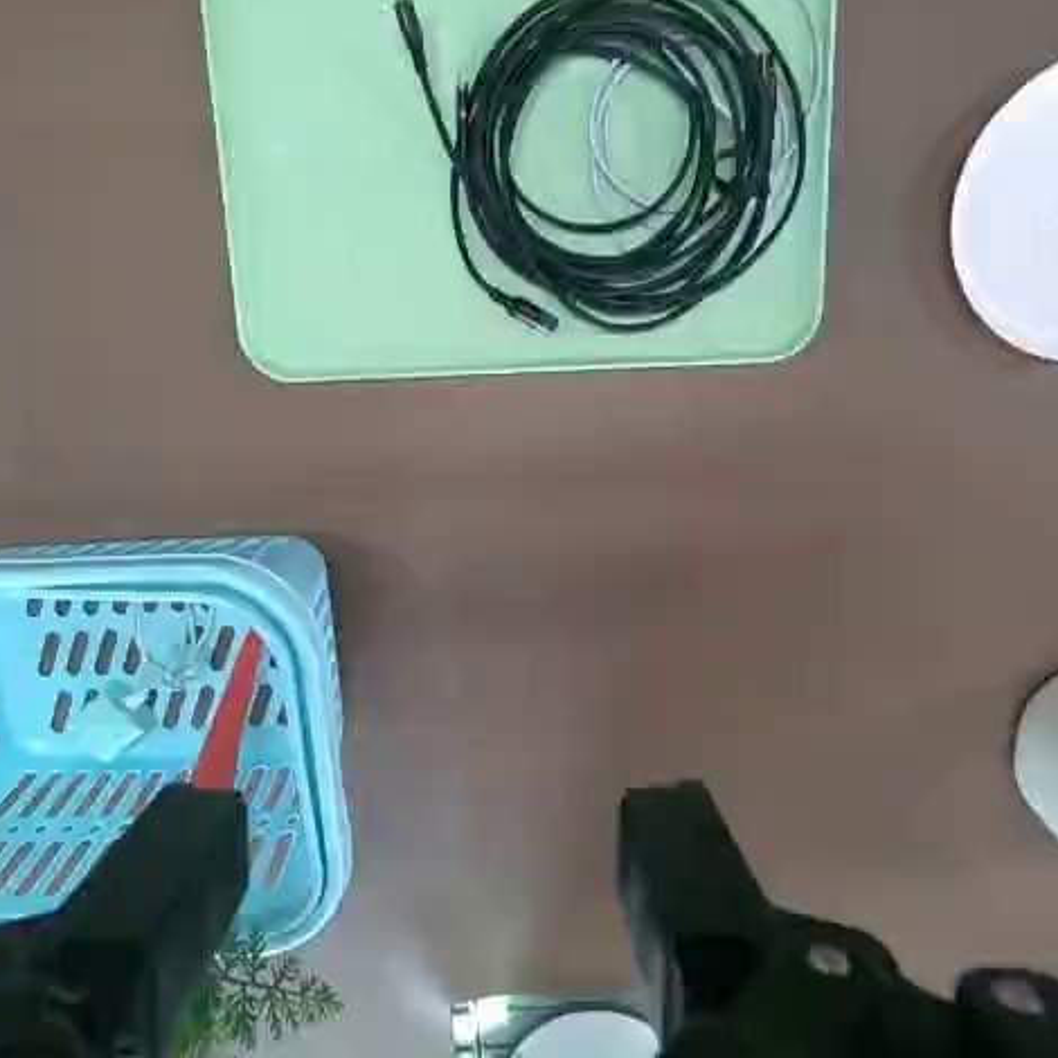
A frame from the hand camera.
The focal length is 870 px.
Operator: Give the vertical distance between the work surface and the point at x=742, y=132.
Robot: Roughly 1.6 cm.
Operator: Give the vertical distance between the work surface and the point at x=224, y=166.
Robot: Roughly 0.0 cm.
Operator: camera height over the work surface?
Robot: Roughly 58.4 cm.
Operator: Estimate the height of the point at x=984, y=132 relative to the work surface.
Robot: Roughly 1.6 cm.
